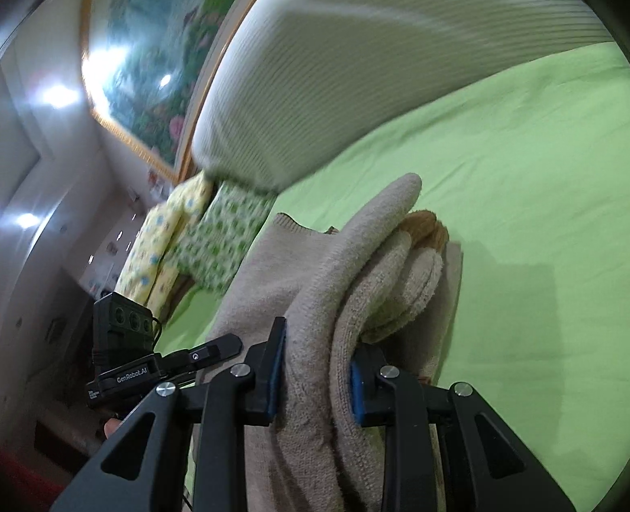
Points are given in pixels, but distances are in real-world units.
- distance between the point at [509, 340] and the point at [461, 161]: 21 centimetres.
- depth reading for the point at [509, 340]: 12 centimetres.
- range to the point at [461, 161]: 24 centimetres.
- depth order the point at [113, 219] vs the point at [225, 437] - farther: The point at [113, 219].
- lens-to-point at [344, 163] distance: 45 centimetres.
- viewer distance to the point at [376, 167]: 37 centimetres.
